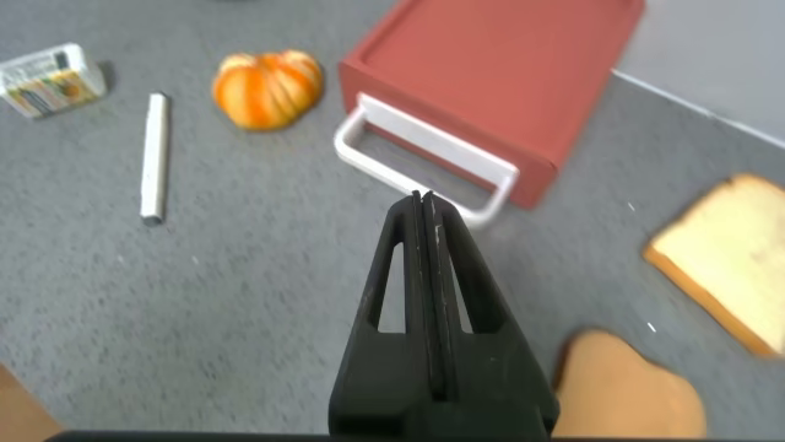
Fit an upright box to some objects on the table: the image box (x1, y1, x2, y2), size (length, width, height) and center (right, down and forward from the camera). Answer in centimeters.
- orange pumpkin: [213, 50, 323, 130], [9.8, 8.2, 4.9], [-11.9, -12.8, 39.1] cm

